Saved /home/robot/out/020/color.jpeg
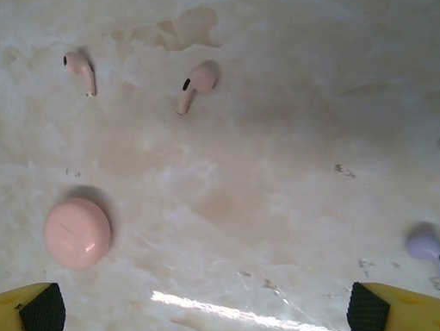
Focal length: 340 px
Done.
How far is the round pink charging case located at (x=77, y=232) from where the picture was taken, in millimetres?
The round pink charging case located at (x=77, y=232) sits 220 mm from the camera.
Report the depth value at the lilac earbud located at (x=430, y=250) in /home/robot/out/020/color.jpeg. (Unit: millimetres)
The lilac earbud located at (x=430, y=250) in /home/robot/out/020/color.jpeg sits 176 mm from the camera.
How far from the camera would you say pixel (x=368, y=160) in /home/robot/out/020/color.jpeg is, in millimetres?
The depth of pixel (x=368, y=160) in /home/robot/out/020/color.jpeg is 191 mm.
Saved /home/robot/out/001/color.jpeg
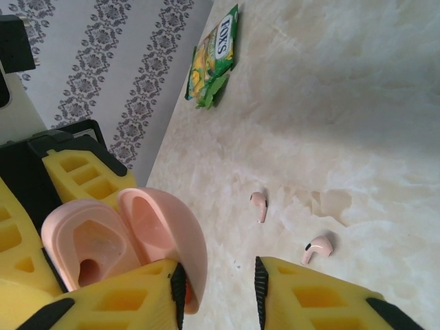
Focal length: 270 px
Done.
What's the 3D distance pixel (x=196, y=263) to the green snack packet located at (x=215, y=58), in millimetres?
The distance of pixel (x=196, y=263) from the green snack packet located at (x=215, y=58) is about 453 mm.
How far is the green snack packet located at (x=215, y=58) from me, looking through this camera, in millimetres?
Seen from the camera, the green snack packet located at (x=215, y=58) lies at a depth of 479 mm.
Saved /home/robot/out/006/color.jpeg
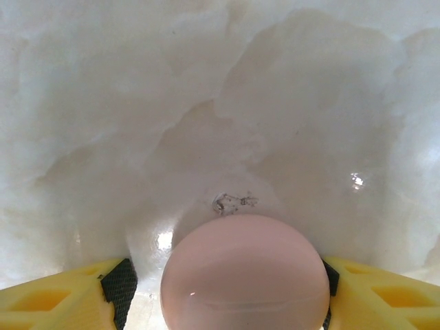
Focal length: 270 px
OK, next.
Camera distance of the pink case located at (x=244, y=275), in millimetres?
Measured from the camera, the pink case located at (x=244, y=275) is 72 mm away.
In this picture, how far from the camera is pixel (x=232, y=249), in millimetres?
The photo places pixel (x=232, y=249) at a depth of 72 mm.
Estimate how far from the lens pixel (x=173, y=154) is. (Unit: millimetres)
The z-distance from the camera to pixel (x=173, y=154) is 78 mm.
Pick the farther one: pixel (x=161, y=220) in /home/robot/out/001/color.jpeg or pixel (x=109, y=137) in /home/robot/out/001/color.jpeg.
Between pixel (x=161, y=220) in /home/robot/out/001/color.jpeg and pixel (x=109, y=137) in /home/robot/out/001/color.jpeg, the greater distance from the camera belongs to pixel (x=109, y=137) in /home/robot/out/001/color.jpeg.
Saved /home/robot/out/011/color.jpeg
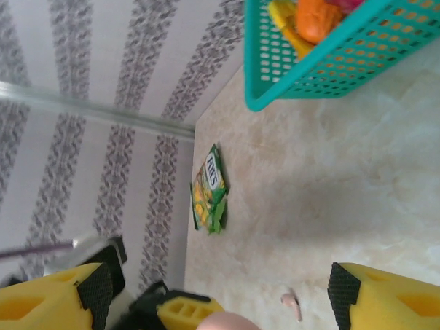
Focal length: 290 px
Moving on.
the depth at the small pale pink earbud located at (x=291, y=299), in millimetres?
The camera is separated from the small pale pink earbud located at (x=291, y=299) by 334 mm.
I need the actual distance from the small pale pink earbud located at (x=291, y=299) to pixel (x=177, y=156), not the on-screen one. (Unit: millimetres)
The distance of the small pale pink earbud located at (x=291, y=299) from pixel (x=177, y=156) is about 611 mm.
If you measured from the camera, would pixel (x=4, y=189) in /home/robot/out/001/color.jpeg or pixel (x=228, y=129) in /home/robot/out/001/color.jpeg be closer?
Weighing pixel (x=4, y=189) in /home/robot/out/001/color.jpeg against pixel (x=228, y=129) in /home/robot/out/001/color.jpeg for camera distance, the nearer is pixel (x=4, y=189) in /home/robot/out/001/color.jpeg.
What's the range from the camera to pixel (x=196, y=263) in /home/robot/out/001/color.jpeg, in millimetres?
Pixel (x=196, y=263) in /home/robot/out/001/color.jpeg appears at a camera distance of 85 mm.
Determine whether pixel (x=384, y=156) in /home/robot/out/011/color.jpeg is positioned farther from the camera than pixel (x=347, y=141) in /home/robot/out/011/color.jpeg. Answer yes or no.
no
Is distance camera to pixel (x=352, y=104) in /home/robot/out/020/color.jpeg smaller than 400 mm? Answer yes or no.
yes
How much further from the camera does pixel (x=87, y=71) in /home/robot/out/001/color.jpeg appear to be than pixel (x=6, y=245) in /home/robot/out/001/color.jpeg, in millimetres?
The camera's distance to pixel (x=87, y=71) in /home/robot/out/001/color.jpeg is greater than its distance to pixel (x=6, y=245) in /home/robot/out/001/color.jpeg by 530 mm.
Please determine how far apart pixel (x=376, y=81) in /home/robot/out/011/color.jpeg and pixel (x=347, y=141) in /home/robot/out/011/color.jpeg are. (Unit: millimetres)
The Euclidean distance from pixel (x=376, y=81) in /home/robot/out/011/color.jpeg to pixel (x=347, y=141) in /home/robot/out/011/color.jpeg measures 66 mm.
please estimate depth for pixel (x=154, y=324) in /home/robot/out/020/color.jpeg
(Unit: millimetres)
The camera's distance to pixel (x=154, y=324) in /home/robot/out/020/color.jpeg comes out to 227 mm.
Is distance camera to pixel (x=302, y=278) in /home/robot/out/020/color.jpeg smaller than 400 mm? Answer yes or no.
yes
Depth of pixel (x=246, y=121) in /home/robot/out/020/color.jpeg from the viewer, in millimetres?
Along the camera's viewing axis, pixel (x=246, y=121) in /home/robot/out/020/color.jpeg is 209 mm out.
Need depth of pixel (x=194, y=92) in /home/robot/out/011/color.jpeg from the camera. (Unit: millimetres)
The estimated depth of pixel (x=194, y=92) in /home/robot/out/011/color.jpeg from the camera is 733 mm.
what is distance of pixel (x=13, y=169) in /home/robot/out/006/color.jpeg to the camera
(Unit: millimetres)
Along the camera's viewing axis, pixel (x=13, y=169) in /home/robot/out/006/color.jpeg is 78 mm out.
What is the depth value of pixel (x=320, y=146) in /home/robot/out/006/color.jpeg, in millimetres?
From the look of it, pixel (x=320, y=146) in /home/robot/out/006/color.jpeg is 78 mm from the camera.
